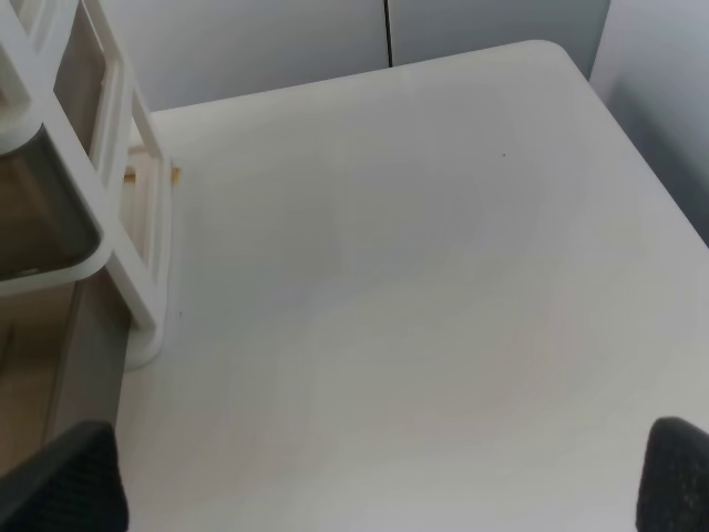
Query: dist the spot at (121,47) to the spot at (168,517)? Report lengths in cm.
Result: 32.8 cm
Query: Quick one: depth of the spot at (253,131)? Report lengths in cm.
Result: 60.8 cm
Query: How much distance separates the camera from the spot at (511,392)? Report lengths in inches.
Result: 16.3 in
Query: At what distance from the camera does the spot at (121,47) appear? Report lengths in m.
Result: 0.497 m
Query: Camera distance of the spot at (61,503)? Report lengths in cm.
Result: 9.5 cm
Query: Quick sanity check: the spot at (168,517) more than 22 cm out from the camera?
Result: yep
